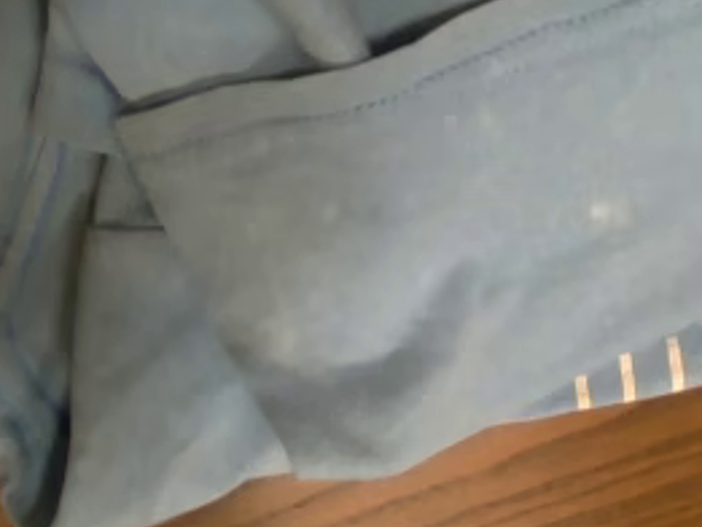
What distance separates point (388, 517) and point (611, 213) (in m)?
0.123

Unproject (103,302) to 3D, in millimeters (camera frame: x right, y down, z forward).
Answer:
(-56, 9, 210)

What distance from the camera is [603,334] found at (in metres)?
0.234

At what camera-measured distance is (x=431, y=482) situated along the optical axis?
0.884 ft

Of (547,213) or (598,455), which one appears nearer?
(547,213)

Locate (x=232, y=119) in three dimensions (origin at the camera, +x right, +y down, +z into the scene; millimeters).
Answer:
(-23, -29, 184)

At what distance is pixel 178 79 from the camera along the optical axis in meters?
0.185

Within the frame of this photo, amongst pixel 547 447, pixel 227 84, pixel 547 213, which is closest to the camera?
pixel 227 84

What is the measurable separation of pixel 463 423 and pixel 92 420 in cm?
9.1

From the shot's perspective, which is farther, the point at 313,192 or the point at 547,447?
the point at 547,447

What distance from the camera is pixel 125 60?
0.185m

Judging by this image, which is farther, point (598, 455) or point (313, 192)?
point (598, 455)

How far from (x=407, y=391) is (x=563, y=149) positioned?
2.71 inches

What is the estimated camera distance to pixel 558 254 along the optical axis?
215 millimetres

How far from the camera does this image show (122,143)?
0.192 m

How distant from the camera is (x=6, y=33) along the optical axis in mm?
188

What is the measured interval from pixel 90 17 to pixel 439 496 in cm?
17.1

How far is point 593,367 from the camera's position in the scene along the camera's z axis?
0.239m

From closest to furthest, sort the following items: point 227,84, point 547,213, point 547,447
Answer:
point 227,84, point 547,213, point 547,447

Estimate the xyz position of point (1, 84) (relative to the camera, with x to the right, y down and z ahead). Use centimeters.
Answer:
(-7.1, -3.7, 19.3)

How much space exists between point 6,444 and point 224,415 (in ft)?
0.192

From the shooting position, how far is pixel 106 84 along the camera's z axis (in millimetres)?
193

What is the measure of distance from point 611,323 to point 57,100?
14.7cm
